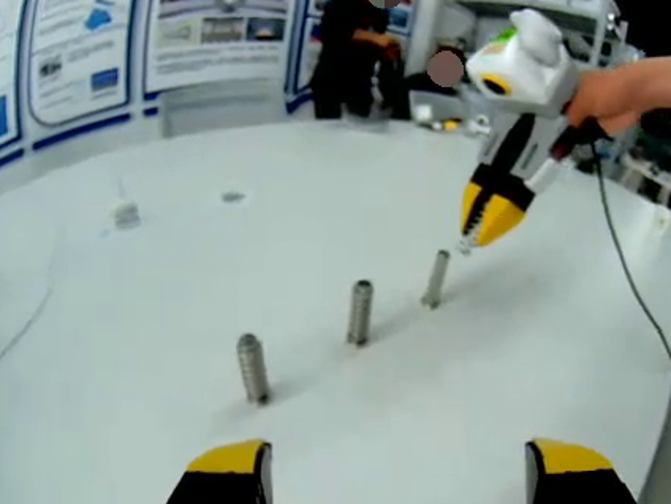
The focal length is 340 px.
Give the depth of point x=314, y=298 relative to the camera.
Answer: I'd say 0.309 meters.
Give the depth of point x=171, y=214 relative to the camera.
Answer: I'd say 0.447 meters.
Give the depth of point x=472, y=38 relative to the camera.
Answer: I'd say 2.582 meters.
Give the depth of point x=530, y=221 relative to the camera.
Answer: I'd say 0.526 meters.
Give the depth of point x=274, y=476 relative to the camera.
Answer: I'd say 0.165 meters.
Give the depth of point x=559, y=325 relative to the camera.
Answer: I'd say 0.288 meters.
